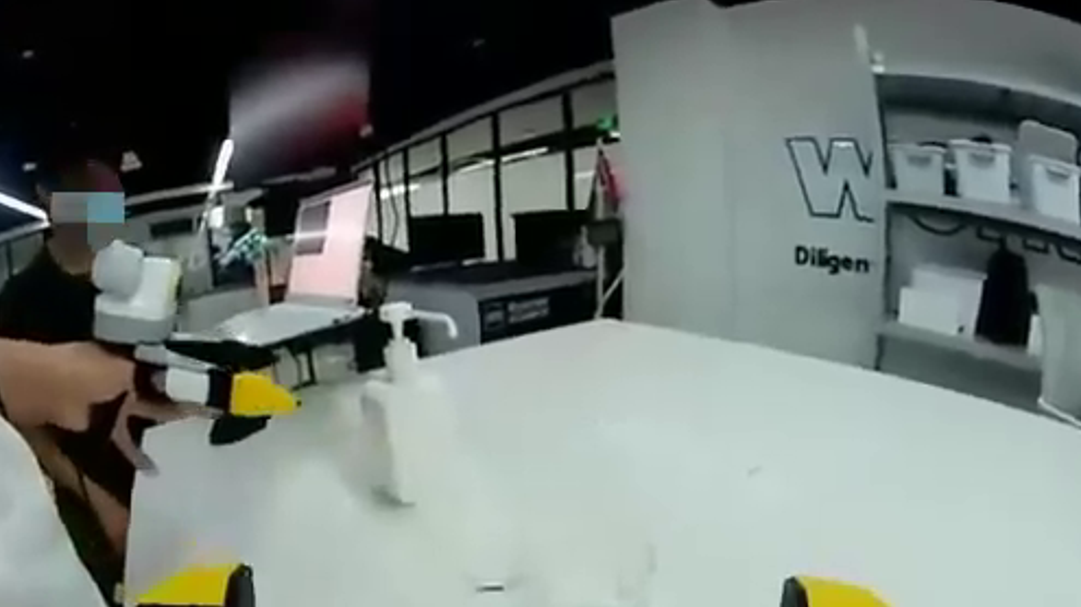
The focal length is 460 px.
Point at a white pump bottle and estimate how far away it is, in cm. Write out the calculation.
Pixel: (405, 405)
Edges: (363, 402), (448, 405)
Size in the image = sqrt((448 - 363)^2 + (405 - 402)^2) = 85 px
Actual size: about 8.4 cm
Distance = focal length * actual size / size in the image = 460 * 8.4 / 85 = 45.5 cm
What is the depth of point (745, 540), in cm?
34.8
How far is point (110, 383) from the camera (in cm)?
25.4
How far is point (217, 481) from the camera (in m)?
0.47
